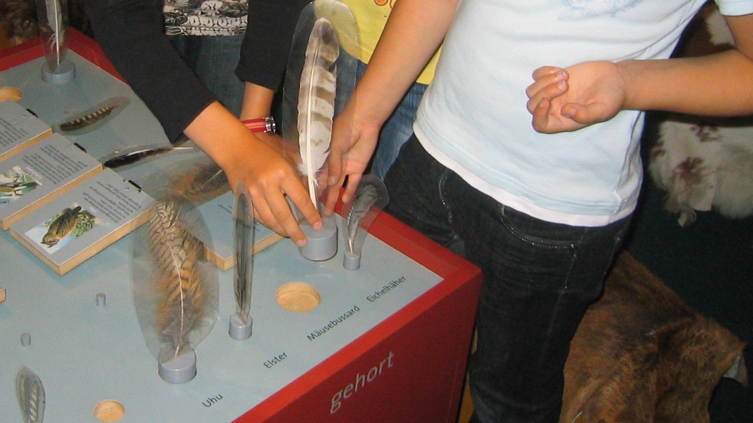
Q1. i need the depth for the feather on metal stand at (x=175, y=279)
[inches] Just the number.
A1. 62.6

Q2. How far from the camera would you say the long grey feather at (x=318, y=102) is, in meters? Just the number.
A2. 1.668

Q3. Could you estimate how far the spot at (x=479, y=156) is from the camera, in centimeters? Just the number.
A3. 171.9

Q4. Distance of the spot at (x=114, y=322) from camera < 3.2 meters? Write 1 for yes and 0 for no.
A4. 1

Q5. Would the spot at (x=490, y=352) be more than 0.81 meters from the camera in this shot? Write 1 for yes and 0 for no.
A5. 1

